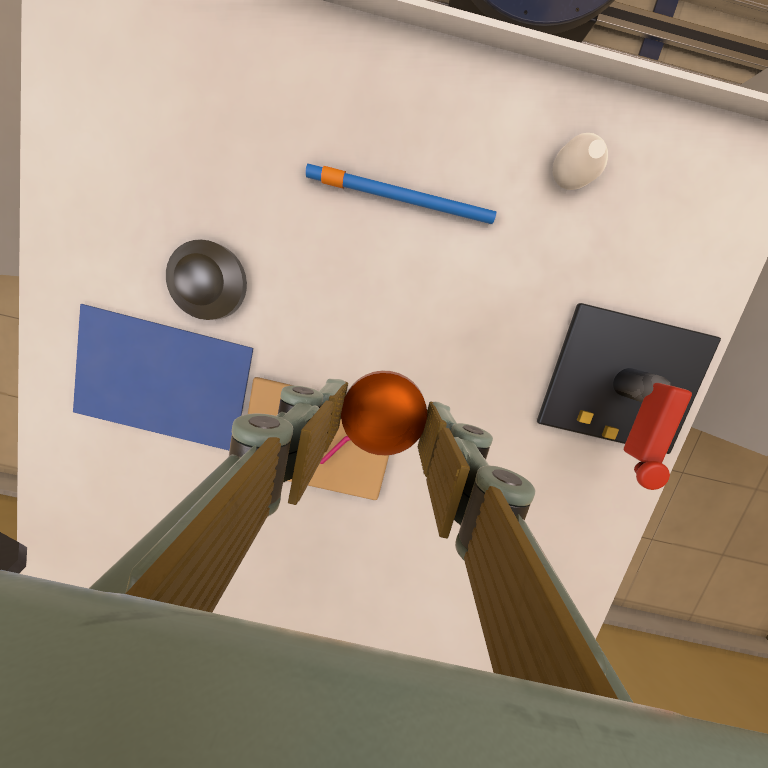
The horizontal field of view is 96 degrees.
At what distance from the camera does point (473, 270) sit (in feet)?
1.120

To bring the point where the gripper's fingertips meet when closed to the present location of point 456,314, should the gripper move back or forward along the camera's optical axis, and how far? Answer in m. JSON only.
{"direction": "forward", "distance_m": 0.152}

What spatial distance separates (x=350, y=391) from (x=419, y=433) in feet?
0.165

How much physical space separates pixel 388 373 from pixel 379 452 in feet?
0.165

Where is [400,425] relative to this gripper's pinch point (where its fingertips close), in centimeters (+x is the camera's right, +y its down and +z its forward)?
(1.1, 0.0, 0.9)

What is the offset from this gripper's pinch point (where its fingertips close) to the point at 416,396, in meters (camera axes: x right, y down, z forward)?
(0.021, -0.018, 0.010)

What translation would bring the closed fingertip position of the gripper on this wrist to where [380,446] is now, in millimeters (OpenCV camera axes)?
(-1, 13, 13)

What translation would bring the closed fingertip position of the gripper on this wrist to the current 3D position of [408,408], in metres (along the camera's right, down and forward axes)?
(0.016, -0.011, 0.007)

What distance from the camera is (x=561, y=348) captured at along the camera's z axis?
0.355 m

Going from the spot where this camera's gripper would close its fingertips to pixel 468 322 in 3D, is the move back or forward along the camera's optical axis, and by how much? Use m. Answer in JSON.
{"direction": "forward", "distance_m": 0.154}

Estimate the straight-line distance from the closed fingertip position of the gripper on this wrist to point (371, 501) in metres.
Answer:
0.227

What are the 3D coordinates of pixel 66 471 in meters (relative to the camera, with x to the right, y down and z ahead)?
(-0.364, 0.100, 0.394)

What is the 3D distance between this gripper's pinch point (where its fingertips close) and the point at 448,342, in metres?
0.185

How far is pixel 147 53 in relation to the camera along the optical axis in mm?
307

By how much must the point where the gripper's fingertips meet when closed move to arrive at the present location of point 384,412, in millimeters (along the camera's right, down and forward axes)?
(1, -8, 7)

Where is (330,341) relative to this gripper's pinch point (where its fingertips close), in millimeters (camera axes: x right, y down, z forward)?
(-55, -69, 160)

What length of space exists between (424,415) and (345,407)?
1.92 inches

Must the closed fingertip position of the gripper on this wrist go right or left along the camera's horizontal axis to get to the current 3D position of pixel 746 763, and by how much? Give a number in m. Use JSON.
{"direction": "right", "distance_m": 0.028}

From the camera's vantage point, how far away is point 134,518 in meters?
0.406

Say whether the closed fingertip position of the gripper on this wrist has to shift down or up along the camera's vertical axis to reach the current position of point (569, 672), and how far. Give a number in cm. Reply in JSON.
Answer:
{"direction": "down", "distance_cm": 2.6}
